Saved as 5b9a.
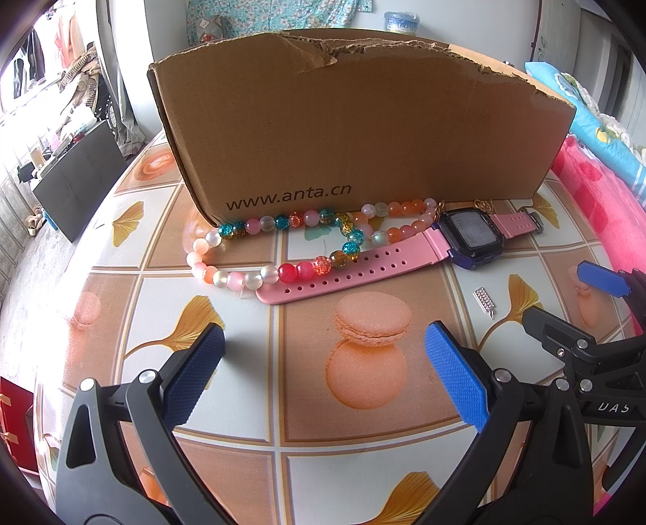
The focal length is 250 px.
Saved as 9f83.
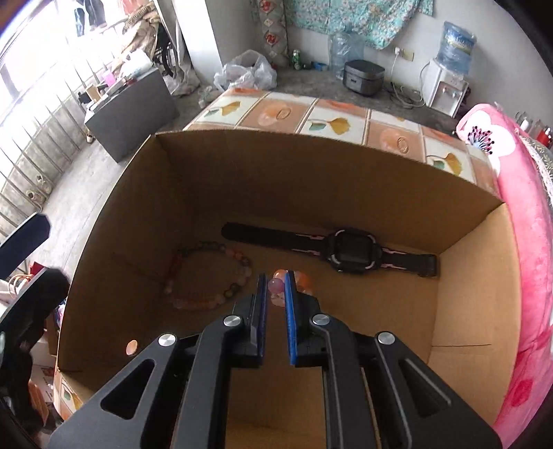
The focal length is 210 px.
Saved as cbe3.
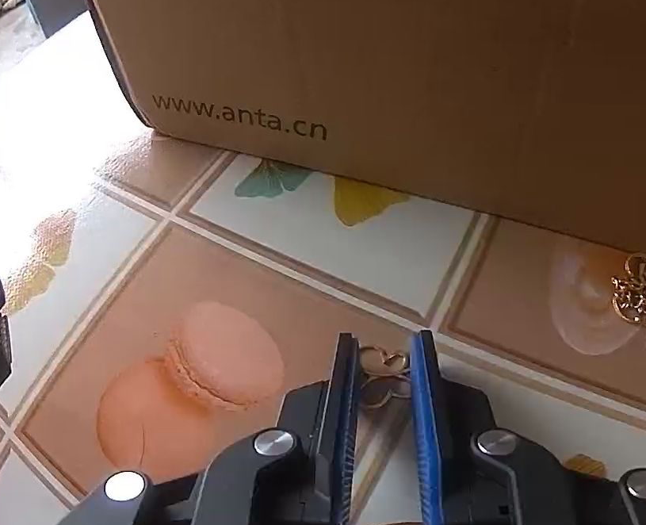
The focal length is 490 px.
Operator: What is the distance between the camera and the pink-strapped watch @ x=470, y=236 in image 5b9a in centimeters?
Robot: The depth is 13.4 centimetres.
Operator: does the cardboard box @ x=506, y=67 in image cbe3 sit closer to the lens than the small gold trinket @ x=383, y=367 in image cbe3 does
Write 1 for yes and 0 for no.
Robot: 1
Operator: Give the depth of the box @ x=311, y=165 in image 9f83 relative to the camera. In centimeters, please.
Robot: About 14.7 centimetres from the camera.
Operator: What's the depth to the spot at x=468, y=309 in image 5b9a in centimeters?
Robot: Roughly 12.1 centimetres.
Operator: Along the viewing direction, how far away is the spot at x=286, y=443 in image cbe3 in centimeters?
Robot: Maybe 8.0 centimetres.
